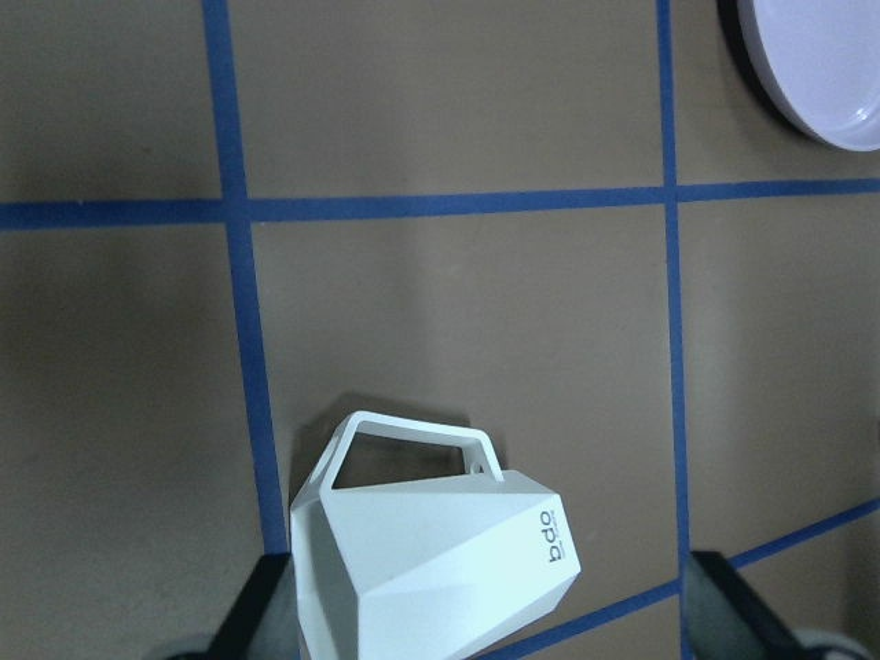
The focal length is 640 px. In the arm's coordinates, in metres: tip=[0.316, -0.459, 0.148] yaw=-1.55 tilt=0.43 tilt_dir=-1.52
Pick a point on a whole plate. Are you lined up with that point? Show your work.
Whole plate: at (814, 48)
Spot straight below the gripper: (354, 444)
Error right in the image ≈ 0.312 m
Error up in the image ≈ 0.213 m
Image right, in the arm's axes = (cos(yaw), sin(yaw)) = (cos(-1.55), sin(-1.55)) = (0.021, -1.000)
Image up, in the arm's axes = (-sin(yaw), cos(yaw)) = (1.000, 0.021)
Move = error right × image right + error up × image up = 0.312 × (0.021, -1.000) + 0.213 × (1.000, 0.021) = (0.220, -0.308) m
Goal = tip + move = (0.316, -0.459) + (0.220, -0.308) = (0.536, -0.767) m
Length of the move = √(0.220² + (-0.308)²) = 0.379 m
Lined up (within 0.02 m)? 0.379 ≥ 0.02, so no
